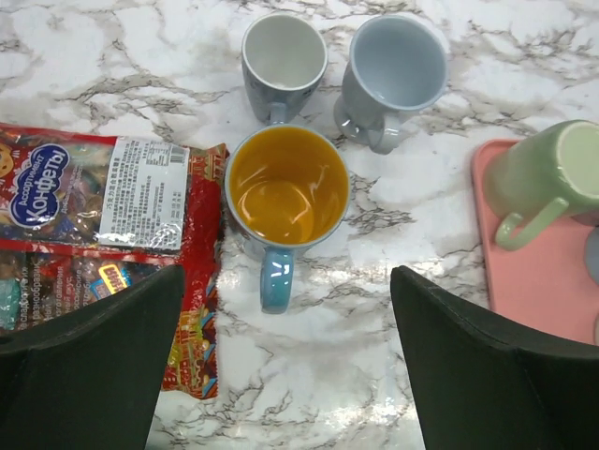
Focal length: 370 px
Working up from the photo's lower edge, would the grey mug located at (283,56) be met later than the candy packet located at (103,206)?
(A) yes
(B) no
A
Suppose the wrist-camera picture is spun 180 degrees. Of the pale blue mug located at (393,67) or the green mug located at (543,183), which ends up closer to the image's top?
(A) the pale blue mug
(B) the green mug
B
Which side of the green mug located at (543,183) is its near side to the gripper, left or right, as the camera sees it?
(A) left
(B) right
A
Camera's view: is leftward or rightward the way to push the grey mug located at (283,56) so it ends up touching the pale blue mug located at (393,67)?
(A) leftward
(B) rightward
B
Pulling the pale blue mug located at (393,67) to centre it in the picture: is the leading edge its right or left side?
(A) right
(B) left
B
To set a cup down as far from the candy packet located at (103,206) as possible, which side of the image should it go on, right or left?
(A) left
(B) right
B
